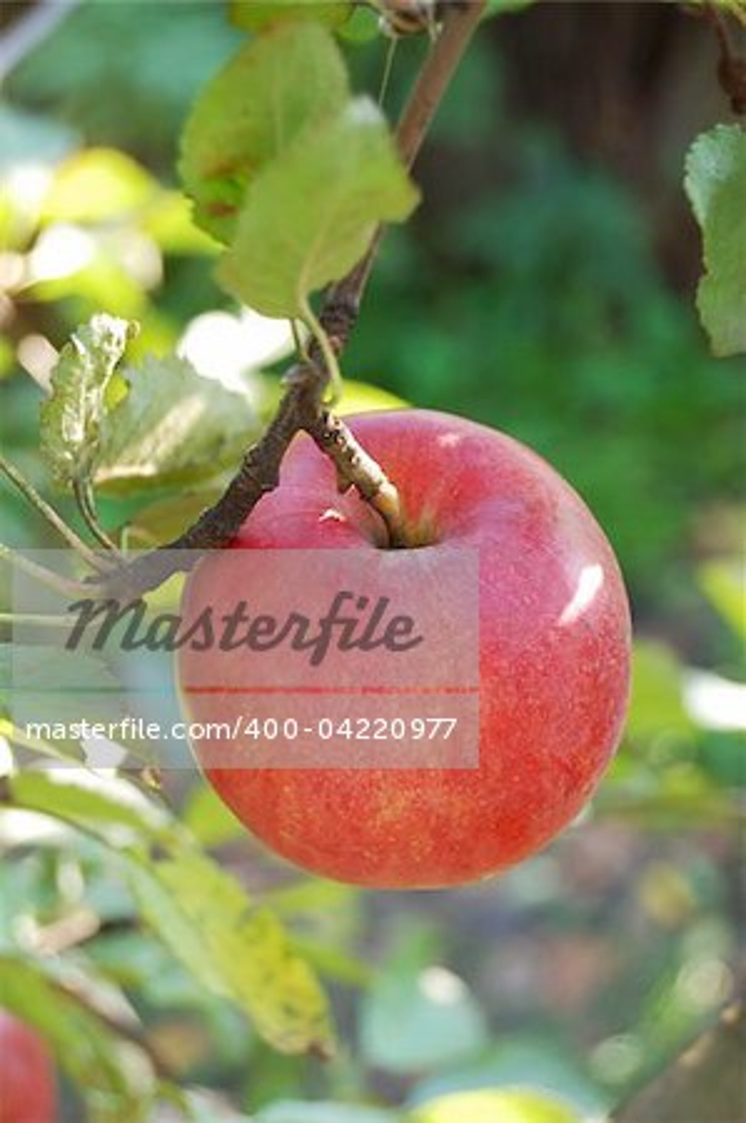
(1) What's the distance to the sunlit leaf at (318, 210) from the camera position in cm? Answer in JSON.
Solution: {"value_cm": 48.8}
(2) I want to know how far the sunlit leaf at (318, 210) is from the yellowing leaf at (255, 116). Measure in cm. Answer in JSON.
Solution: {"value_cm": 3.0}
(3) Measure the straight-line distance from the spot at pixel (377, 732) to the apple stem at (360, 475). Measure in cm. Answer in JSON.
Solution: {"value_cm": 4.7}
(4) Camera distance of the yellowing leaf at (255, 116) in cm? Answer in JSON.
Solution: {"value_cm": 51.1}
(5) Estimate the distance from the camera to the ripe apple at (515, 655). Measure in cm. Answer in JSON.
Solution: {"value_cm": 56.3}
